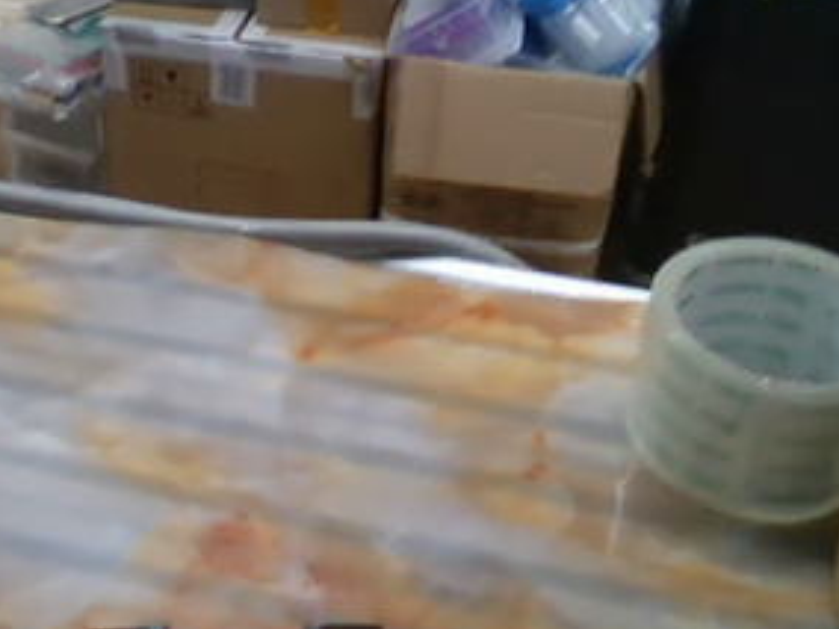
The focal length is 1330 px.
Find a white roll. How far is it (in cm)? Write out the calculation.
Position in the image: (775, 323)
Edges: (717, 506), (799, 247)
Span in pixels = √((799 − 717)² + (506 − 247)²) = 272 px
True span ≈ 11.1 cm
Depth = focal length × true span ÷ span in pixels = 1330 × 11.1 ÷ 272 = 54.3 cm
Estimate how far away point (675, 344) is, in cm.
49.4
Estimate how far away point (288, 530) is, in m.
0.498
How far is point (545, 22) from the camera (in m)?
1.602
